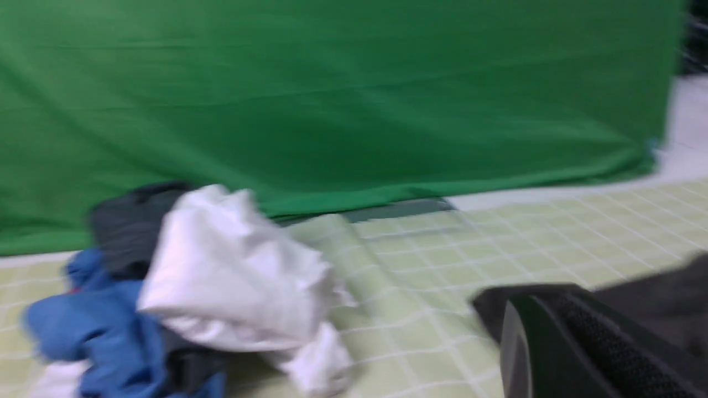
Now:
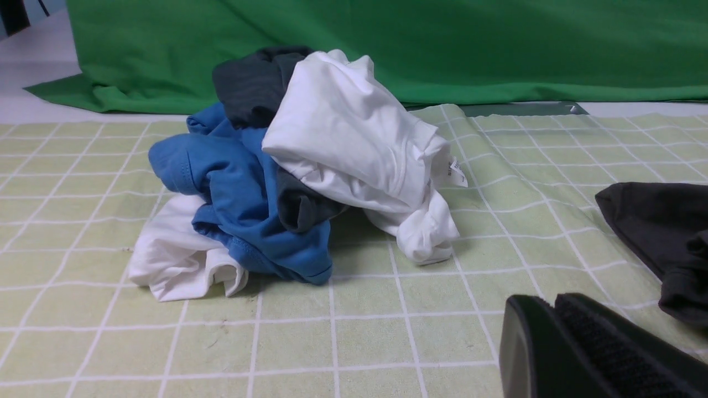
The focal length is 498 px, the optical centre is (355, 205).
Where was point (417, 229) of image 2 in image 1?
[311, 366]
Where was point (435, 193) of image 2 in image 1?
[323, 323]
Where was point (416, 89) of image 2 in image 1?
[297, 200]
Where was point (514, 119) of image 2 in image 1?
[394, 222]
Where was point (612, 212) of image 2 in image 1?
[484, 317]
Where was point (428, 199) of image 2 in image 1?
[318, 329]
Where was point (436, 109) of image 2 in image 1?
[319, 221]
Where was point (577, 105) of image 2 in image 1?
[447, 200]
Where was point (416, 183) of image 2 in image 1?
[304, 316]
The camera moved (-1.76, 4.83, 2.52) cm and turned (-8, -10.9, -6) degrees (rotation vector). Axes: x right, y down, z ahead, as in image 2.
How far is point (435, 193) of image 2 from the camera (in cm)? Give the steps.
Same point in image 1: (323, 323)
Lens distortion: small
Without the rotation = (323, 323) rotated by (8, 10.9, 6) degrees = (409, 253)
Disparity in y = 253 - 193 = 60 px
Pixels from centre = 253 - 205 = 48 px
Depth = (focal length · move down - pixels from centre · move ahead) / disparity = (498 · 4.83 - 48 · 2.52) / 60 = (2405.34 - 120.96) / 60 = 2284.38 / 60 = 38.1 cm
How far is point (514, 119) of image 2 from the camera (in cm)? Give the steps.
Same point in image 1: (394, 222)
Lens distortion: small
Without the rotation = (394, 222) rotated by (8, 10.9, 6) degrees = (494, 161)
Disparity in y = 161 - 119 = 42 px
Pixels from centre = 161 - 205 = -44 px
Depth = (focal length · move down - pixels from centre · move ahead) / disparity = (498 · 4.83 - (-44) · 2.52) / 42 = (2405.34 - (-110.88)) / 42 = 2516.22 / 42 = 59.9 cm
